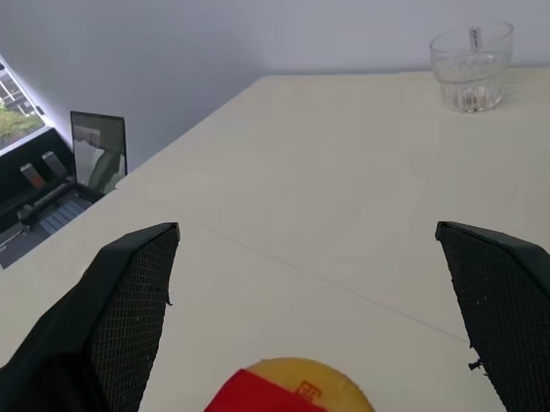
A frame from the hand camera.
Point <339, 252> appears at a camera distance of 0.333 m.
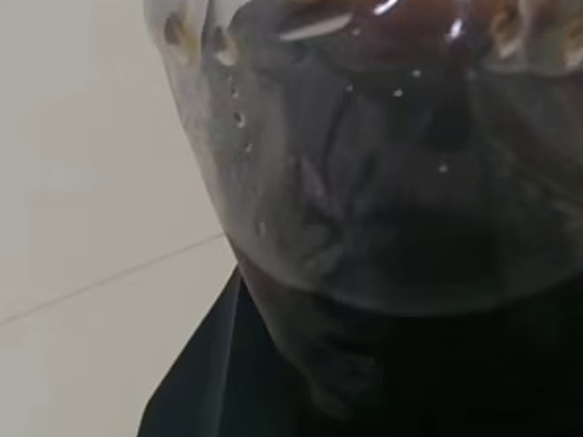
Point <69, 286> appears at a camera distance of 0.235 m.
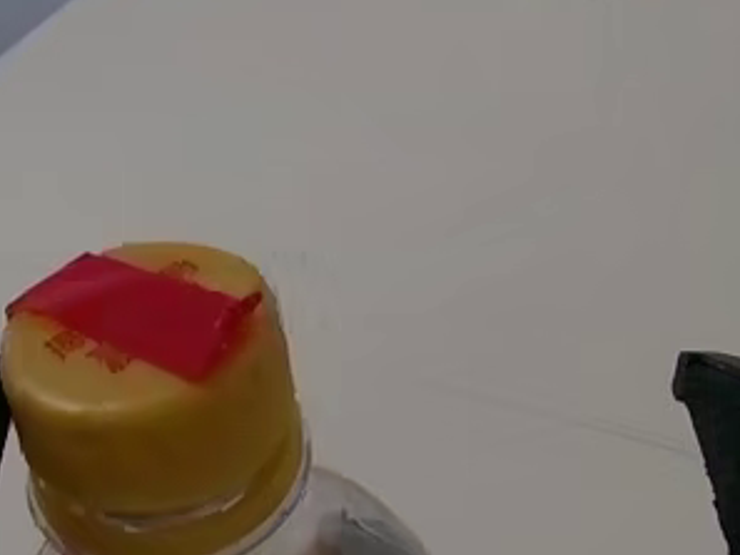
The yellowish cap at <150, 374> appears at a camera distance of 0.084 m.
